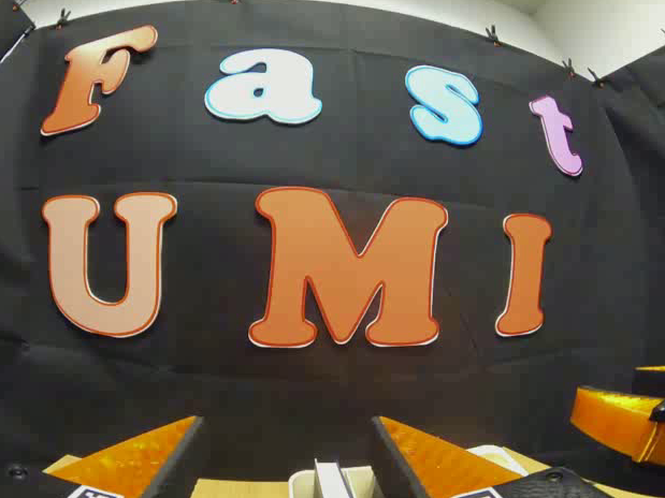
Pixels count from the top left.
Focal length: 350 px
**Under 0.8 m from the camera, the white slotted bookshelf at [305, 495]? (yes/no)**
yes

**Straight-line distance, the white slotted bookshelf at [305, 495] to the surface at [63, 390] (m)? Number only.**
0.584

**The surface at [126, 204] is it farther from camera than the surface at [424, 162]? (yes/no)**
no

**How far do you reckon the surface at [382, 228] is from the surface at [72, 94] (m)? Number only.**
0.787

**need distance the surface at [388, 233] to the surface at [424, 162]
(in m) Number only.**
0.196

**If you measured straight from the surface at [126, 204] to the surface at [26, 111] with a ruler, what would you get (m)? Number only.**
0.454

**Work out how far the surface at [382, 228] is from the camera's viewpoint. (in m) Number only.**
0.652

